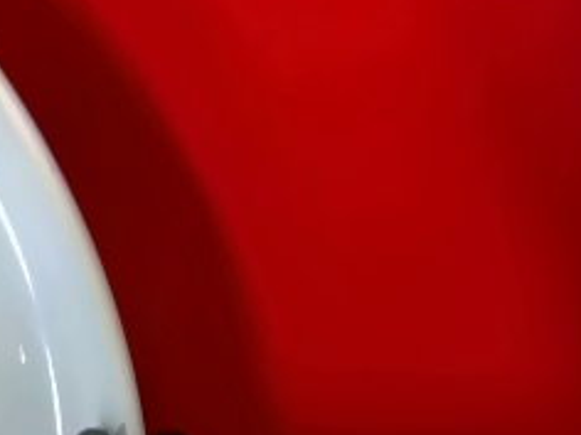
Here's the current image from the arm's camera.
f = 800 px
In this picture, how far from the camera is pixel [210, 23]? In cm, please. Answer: 9.0 centimeters
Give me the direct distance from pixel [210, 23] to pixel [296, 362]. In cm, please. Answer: 4.1 centimeters
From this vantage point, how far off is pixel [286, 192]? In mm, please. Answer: 93 millimeters
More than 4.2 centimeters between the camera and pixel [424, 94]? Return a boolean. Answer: true
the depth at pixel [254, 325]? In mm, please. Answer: 94 millimeters
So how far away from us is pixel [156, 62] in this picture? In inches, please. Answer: 3.4 inches
